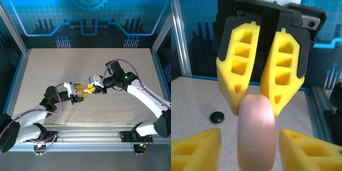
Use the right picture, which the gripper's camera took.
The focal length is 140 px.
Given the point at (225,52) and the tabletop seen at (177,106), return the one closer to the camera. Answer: the point at (225,52)
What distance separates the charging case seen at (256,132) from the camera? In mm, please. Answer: approx. 65 millimetres
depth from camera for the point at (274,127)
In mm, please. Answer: approx. 70 millimetres
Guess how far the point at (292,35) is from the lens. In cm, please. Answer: approx. 10.3 centimetres
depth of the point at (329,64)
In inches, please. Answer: approx. 25.8 inches
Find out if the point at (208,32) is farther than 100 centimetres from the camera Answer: no
